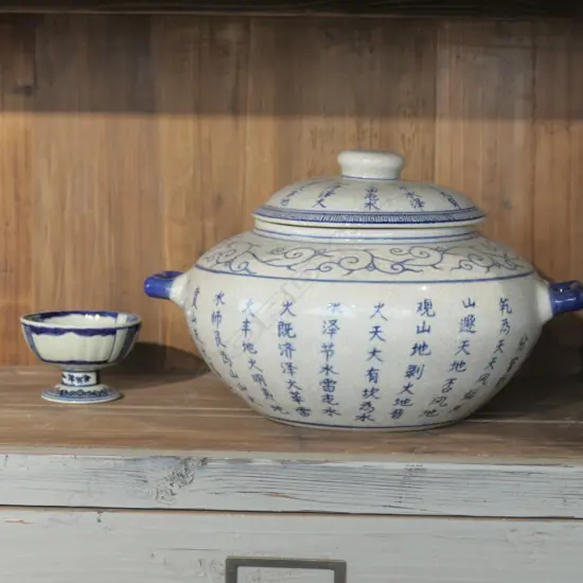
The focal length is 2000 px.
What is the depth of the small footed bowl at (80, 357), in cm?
174.2
